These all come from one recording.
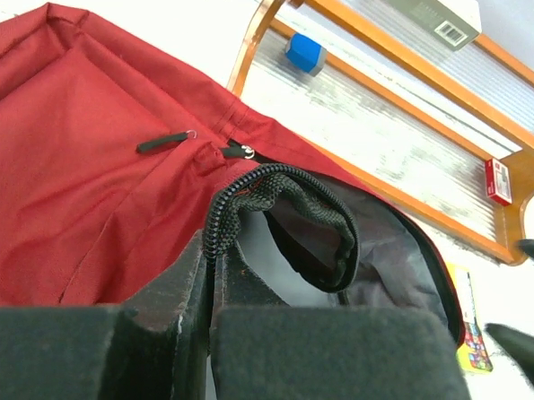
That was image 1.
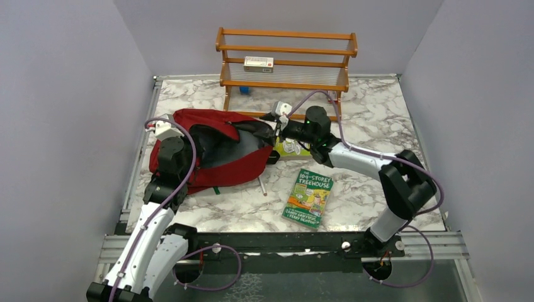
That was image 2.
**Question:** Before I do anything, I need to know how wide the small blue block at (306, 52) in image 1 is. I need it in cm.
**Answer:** Something like 5.6 cm.

